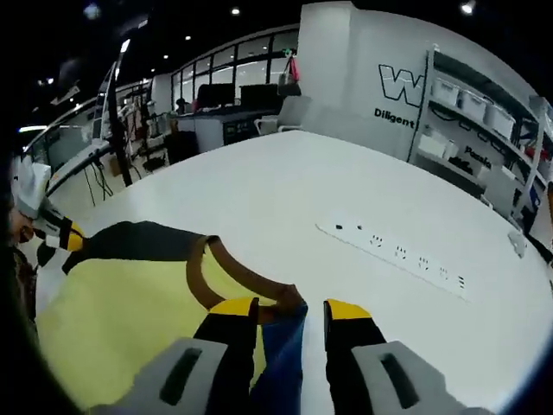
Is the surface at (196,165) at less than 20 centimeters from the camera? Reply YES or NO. NO
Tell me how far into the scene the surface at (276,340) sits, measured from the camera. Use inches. About 5.1 inches
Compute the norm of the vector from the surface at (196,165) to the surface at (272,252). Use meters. About 0.363 meters
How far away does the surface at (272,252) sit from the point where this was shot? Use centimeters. About 21.9 centimeters
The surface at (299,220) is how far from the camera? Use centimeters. About 27.2 centimeters
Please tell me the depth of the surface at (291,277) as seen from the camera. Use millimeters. About 191 millimeters
